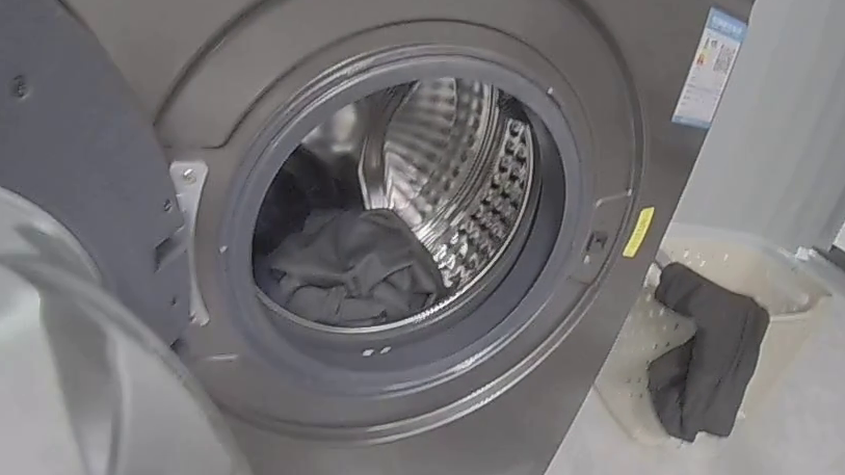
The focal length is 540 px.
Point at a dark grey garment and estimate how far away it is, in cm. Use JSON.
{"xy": [353, 269], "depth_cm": 58.6}
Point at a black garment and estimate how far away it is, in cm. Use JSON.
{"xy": [700, 379], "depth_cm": 76.4}
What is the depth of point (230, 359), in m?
0.434
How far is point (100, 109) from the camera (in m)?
0.206
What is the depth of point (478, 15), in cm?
35.8
